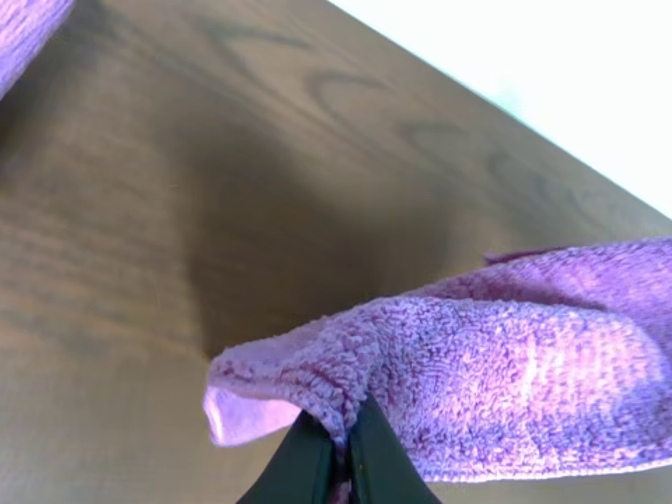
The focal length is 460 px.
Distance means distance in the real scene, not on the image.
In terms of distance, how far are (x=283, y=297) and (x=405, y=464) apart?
27.1 cm

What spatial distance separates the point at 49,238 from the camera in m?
0.255

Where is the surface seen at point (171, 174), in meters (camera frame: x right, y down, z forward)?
(-0.110, -0.052, 0.305)

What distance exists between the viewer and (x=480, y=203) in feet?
1.624

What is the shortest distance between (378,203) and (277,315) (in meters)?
0.144

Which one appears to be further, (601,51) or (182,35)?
(601,51)

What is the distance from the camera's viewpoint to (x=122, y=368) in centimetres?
26.0

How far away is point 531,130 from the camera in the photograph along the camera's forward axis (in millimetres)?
596

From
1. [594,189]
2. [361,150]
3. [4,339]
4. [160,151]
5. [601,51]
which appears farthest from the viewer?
[594,189]

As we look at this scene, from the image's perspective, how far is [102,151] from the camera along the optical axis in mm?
283

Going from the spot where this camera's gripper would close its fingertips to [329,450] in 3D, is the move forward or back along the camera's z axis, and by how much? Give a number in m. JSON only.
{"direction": "back", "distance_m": 0.026}

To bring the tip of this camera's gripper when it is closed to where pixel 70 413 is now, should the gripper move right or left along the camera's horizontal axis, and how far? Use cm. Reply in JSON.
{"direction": "left", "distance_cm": 14.1}

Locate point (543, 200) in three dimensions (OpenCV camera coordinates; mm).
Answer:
(263, -65, 573)

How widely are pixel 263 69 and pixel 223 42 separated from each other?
36mm

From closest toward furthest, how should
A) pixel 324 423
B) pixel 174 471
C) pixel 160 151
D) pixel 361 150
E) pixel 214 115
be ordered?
pixel 324 423, pixel 174 471, pixel 160 151, pixel 214 115, pixel 361 150

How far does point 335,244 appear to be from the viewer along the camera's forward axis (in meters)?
0.369

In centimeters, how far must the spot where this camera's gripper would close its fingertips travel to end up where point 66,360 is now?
21.1

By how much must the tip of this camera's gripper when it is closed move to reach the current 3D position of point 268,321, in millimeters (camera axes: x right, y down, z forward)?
(-47, 15, 224)

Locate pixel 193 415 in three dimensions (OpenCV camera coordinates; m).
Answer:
(-0.086, 0.099, 0.276)

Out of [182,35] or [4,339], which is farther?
[182,35]

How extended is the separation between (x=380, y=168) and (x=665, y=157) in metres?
0.529

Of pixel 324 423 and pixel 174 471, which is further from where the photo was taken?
pixel 174 471

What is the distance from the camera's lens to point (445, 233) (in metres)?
0.450

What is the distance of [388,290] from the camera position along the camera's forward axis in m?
0.390

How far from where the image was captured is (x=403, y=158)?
1.443ft

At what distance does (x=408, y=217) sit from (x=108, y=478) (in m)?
0.304

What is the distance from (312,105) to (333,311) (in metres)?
0.176
